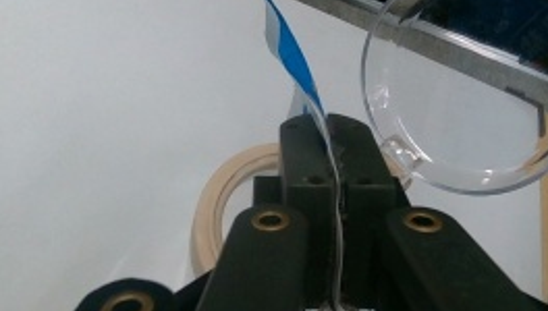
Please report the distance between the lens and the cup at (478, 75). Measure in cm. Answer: ~16.3 cm
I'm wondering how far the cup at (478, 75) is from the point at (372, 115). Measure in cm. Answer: ~4.2 cm
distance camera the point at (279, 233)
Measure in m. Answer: ~0.077 m
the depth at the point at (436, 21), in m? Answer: ~0.162 m
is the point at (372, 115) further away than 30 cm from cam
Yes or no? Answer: no
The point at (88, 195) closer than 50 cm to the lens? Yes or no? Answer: yes
